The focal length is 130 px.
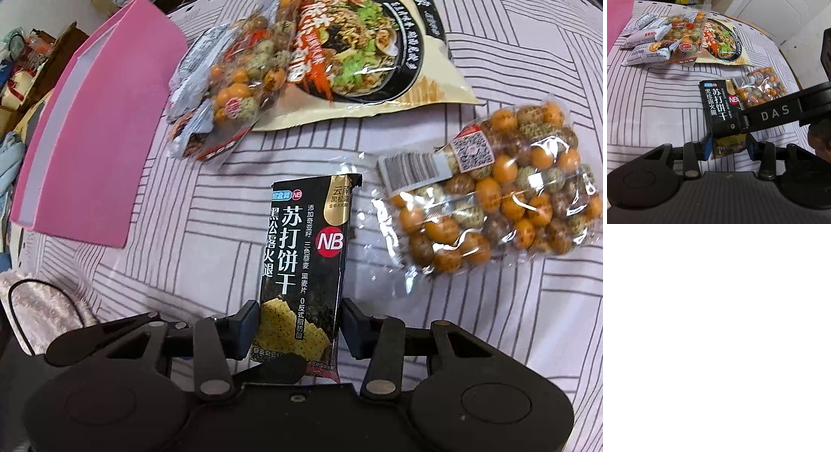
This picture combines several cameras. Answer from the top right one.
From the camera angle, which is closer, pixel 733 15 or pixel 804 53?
pixel 733 15

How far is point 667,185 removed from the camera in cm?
5.1

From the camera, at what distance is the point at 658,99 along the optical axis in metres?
0.17

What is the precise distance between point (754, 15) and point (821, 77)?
40.40 inches

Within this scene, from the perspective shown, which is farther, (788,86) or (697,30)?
(788,86)

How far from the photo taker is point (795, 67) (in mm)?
1384

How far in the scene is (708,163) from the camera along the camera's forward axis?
161 millimetres

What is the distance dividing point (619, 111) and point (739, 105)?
176 millimetres

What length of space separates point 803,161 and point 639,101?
18.8 centimetres

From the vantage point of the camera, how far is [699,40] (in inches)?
7.51

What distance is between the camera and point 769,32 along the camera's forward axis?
48.92 inches

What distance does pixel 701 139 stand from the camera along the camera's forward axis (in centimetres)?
17.0

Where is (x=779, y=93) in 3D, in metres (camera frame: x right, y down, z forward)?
(0.137, -0.041, 0.267)

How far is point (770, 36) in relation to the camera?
1313 millimetres

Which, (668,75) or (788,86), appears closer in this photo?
(668,75)

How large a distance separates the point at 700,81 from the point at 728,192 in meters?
0.17

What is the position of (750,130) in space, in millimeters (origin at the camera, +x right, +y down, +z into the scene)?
(23, 14, 93)

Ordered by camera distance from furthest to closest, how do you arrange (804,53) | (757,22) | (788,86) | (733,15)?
(804,53) → (757,22) → (733,15) → (788,86)

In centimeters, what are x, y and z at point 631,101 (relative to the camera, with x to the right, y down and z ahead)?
(-11.9, -1.2, 14.5)

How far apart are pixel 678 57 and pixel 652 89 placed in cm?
5.9

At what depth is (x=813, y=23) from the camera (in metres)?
0.98

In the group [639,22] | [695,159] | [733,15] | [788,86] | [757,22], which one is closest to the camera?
[695,159]

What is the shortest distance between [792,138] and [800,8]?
1561 mm
